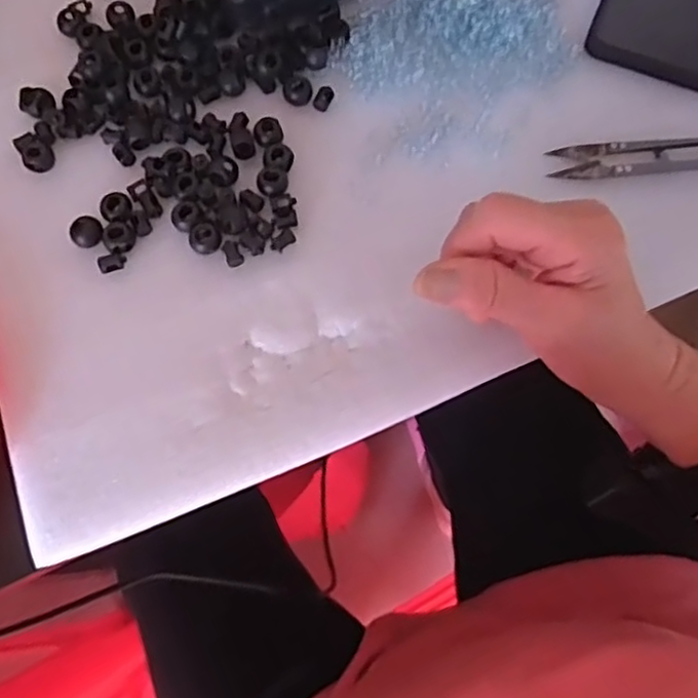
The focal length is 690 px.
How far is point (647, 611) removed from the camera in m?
0.460

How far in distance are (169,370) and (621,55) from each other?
1.038 feet

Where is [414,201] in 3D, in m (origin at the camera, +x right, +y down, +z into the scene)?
(0.037, -0.086, 0.389)

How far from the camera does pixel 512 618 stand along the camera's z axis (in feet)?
1.591

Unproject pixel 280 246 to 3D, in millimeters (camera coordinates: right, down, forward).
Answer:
(-38, -58, 376)

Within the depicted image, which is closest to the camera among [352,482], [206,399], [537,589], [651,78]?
[206,399]

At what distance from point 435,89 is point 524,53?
5.9cm

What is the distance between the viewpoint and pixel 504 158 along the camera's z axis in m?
0.392

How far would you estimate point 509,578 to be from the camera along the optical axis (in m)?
0.551

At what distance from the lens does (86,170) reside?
39.2 centimetres

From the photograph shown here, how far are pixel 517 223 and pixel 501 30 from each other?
0.174m

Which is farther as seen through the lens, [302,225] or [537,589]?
[537,589]

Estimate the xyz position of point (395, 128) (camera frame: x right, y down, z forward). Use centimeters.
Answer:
(2.7, -13.1, 39.8)

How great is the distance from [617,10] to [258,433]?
0.327m

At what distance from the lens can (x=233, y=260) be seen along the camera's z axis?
375 millimetres

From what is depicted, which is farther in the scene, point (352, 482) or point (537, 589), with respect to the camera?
point (352, 482)

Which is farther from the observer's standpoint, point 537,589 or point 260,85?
point 537,589

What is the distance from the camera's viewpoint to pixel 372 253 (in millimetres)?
383

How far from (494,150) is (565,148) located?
4.1 centimetres

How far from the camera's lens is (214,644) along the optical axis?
1.852 feet

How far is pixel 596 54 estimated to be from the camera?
15.79 inches

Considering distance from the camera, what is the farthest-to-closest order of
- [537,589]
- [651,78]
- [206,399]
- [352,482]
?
[352,482] > [537,589] > [651,78] > [206,399]

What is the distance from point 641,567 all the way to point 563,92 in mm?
314
